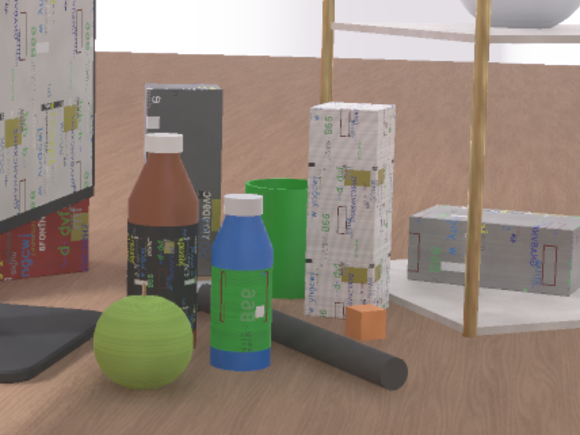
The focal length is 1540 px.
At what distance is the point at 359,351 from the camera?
1155 mm

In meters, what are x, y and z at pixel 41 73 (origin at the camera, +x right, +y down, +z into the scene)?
(-0.217, -0.125, 1.337)

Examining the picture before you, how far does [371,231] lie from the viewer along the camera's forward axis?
1.348 metres

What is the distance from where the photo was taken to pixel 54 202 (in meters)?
1.391

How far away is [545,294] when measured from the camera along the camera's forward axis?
4.808 ft

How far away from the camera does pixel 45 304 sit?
1.392 meters

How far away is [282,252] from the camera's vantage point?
1.439 m

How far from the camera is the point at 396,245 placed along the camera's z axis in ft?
5.740

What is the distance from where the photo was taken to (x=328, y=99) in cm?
155.8

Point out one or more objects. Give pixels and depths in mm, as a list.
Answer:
- box (506, 250): 1475 mm
- block (365, 321): 1287 mm

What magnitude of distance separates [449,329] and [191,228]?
260 millimetres

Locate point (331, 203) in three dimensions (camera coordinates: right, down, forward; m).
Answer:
(0.036, -0.012, 1.355)

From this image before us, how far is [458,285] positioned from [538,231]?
0.096 meters
